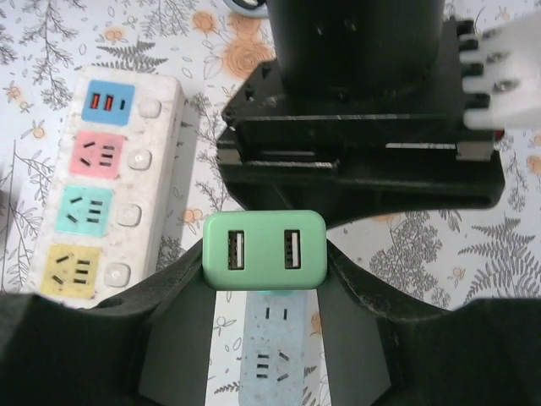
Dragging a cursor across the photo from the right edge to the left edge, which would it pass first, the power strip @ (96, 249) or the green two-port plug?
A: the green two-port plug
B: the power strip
A: the green two-port plug
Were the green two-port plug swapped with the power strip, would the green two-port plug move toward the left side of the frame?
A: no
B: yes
B: yes
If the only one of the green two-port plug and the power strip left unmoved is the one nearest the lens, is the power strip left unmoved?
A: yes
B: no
B: no
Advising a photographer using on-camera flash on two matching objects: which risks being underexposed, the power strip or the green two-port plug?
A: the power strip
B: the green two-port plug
A: the power strip
